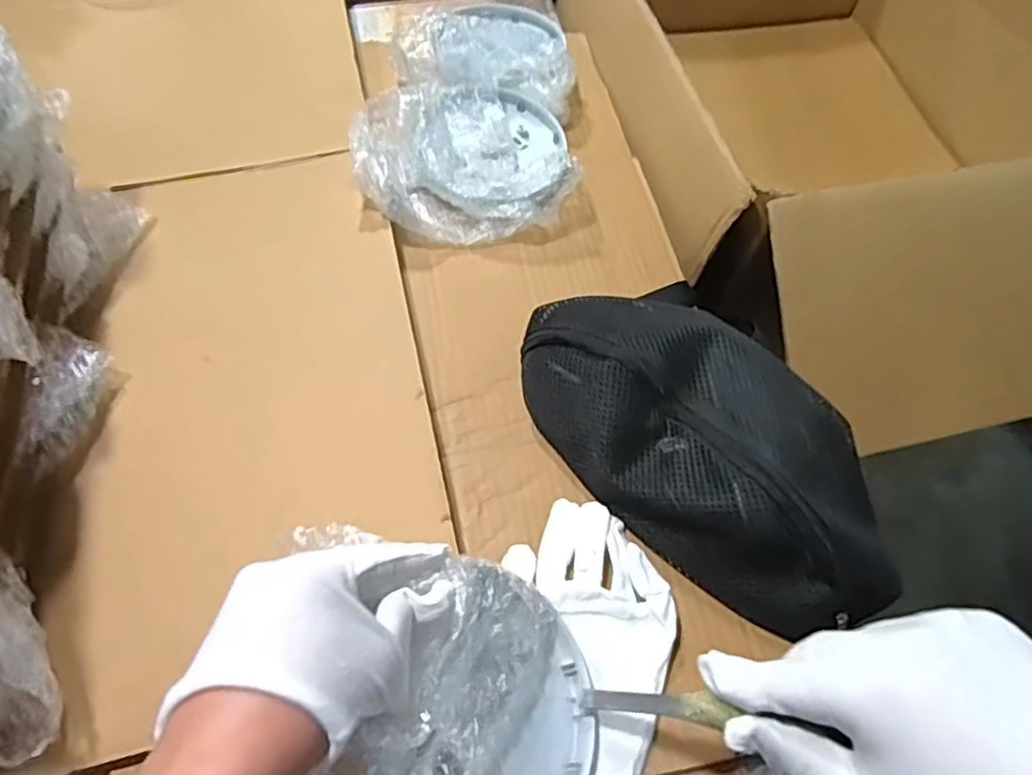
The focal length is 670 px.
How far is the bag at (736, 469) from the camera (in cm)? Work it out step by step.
Opposite edges: (542, 305), (890, 605)
Physical size ≈ 29.9 cm
Size in the image = sqrt((890 - 542)^2 + (605 - 305)^2) = 459 px
Depth = focal length * physical size / size in the image = 670 * 29.9 / 459 = 43.6 cm
